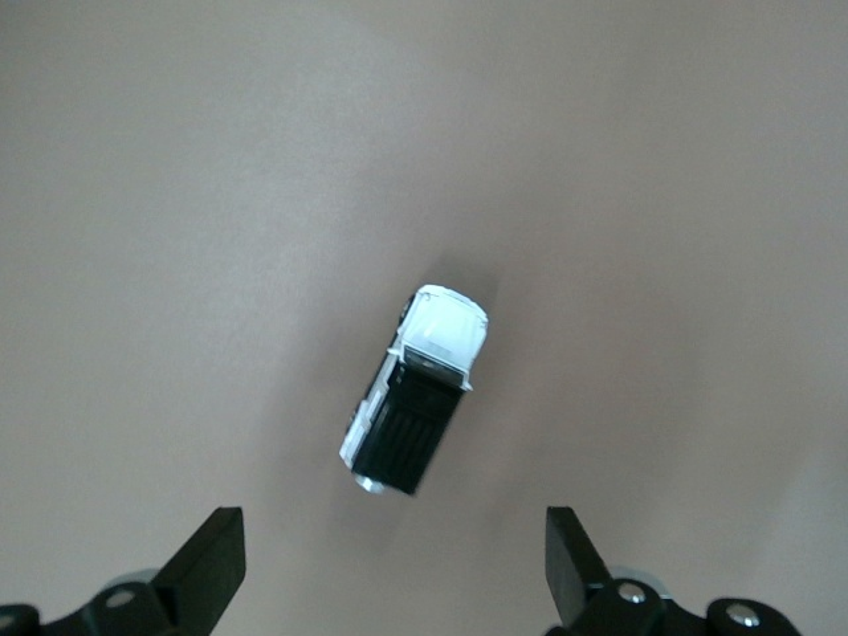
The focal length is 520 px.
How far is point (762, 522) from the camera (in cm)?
39.2
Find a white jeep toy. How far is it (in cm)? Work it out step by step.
Location: (412, 394)
Endpoints: (369, 491), (463, 296)
Size in pixels = sqrt((463 - 369)**2 + (491 - 296)**2) = 216 px
Real size ~ 13.3 cm
Distance from the camera = focal length * real size / size in pixels = 520 * 13.3 / 216 = 32.0 cm
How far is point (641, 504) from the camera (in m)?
0.38
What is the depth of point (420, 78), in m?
0.33
